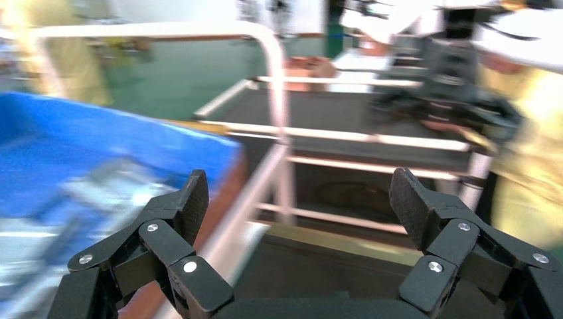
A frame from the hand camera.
Between the spot at pixel <211, 297> and the spot at pixel <85, 213>, which is further from where the shot was taken?
The spot at pixel <85, 213>
Guess how far the spot at pixel <384, 208> is from the lens.
Roughly 130.7 centimeters
Work out which of the spot at pixel <214, 200> and the spot at pixel <297, 276> is closer to the camera.
The spot at pixel <214, 200>
Of the spot at pixel <115, 228> and the spot at pixel <532, 269>, is the latter farther from the camera? (Y/N)
N
Length of the straight line joining the spot at pixel <384, 208> and the spot at pixel <115, 228>?
Roughly 117.6 centimeters
Find the distance between the spot at pixel <211, 297> and the spot at pixel <85, 213>.
Roughly 39.5 centimeters
Can you estimate how far the spot at pixel <532, 269> is from the spot at pixel <214, 200>?
Roughly 30.5 centimeters
